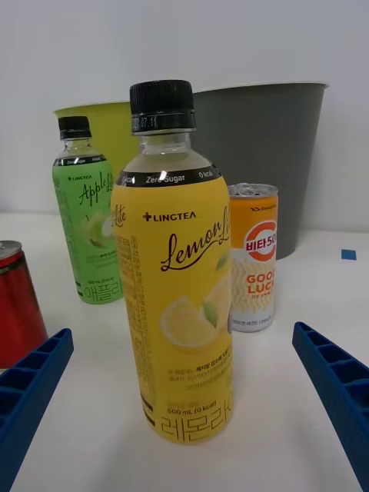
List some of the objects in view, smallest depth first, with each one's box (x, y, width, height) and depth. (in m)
- yellow bottle: [111, 81, 122, 363]; 0.133 m
- orange and white can: [228, 183, 50, 149]; 0.243 m
- red can: [0, 241, 48, 127]; 0.258 m
- green bottle: [52, 116, 70, 188]; 0.305 m
- gray bin: [191, 83, 135, 175]; 0.356 m
- yellow-green bin: [55, 101, 84, 78]; 0.414 m

